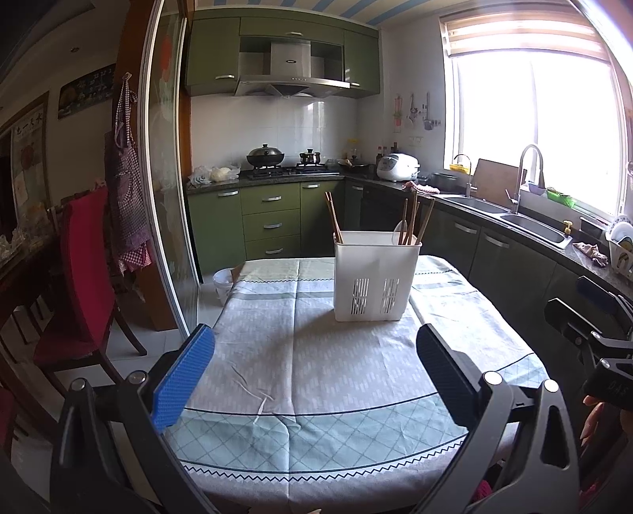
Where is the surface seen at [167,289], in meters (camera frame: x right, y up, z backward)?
(-0.622, -0.128, -0.893)

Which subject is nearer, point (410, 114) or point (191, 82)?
point (191, 82)

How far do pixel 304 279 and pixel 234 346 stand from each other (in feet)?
0.85

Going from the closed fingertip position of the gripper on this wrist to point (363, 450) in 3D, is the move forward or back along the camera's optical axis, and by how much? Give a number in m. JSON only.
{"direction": "forward", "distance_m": 0.092}

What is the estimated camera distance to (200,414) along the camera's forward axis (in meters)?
0.26

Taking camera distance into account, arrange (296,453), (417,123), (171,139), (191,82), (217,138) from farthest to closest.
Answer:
1. (217,138)
2. (417,123)
3. (191,82)
4. (171,139)
5. (296,453)

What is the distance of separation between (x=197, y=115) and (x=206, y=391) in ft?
7.63

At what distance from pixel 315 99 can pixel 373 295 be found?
7.922 feet

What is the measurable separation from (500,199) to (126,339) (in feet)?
8.63

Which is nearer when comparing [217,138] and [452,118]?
[452,118]

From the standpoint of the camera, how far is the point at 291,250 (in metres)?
2.12

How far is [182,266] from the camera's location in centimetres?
132.2

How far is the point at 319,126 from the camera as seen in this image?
7.417 feet

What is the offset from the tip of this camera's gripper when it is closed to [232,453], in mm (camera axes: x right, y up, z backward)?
(-100, -201, -83)

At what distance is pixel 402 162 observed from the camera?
1639 mm

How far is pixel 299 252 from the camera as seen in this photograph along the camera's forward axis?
2.16m

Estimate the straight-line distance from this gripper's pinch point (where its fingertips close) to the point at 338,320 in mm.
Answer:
336

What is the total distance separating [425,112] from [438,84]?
29.1 cm

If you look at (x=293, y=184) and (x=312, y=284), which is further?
(x=293, y=184)

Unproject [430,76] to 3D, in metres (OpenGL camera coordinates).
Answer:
(0.959, 1.514, -1.424)

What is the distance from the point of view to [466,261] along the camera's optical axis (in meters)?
1.03

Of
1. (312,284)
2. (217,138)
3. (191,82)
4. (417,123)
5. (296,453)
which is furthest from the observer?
(217,138)

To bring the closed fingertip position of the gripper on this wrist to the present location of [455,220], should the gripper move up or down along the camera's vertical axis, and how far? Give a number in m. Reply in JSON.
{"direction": "up", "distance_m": 0.230}

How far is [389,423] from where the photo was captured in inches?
10.07

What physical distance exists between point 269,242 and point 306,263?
1.38 metres

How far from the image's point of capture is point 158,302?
128.4 cm

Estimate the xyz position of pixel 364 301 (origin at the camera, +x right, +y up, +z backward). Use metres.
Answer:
(0.090, -0.075, -0.428)
